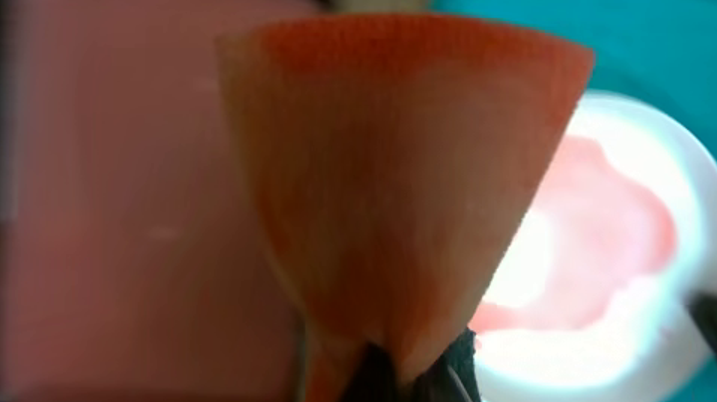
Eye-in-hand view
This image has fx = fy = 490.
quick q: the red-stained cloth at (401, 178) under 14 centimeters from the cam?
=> Yes.
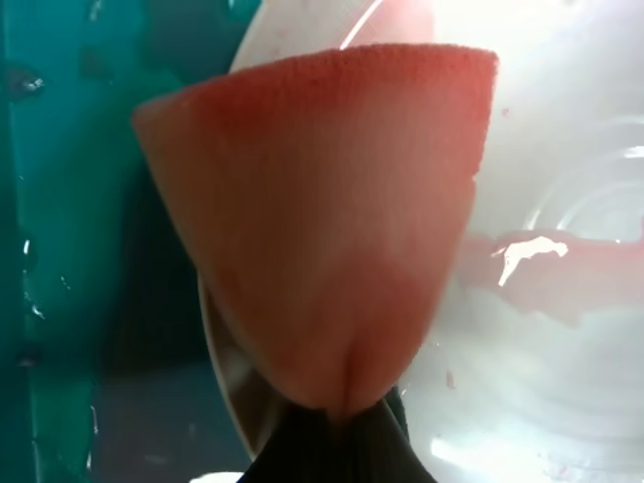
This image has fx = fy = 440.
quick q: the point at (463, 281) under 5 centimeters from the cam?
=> No.
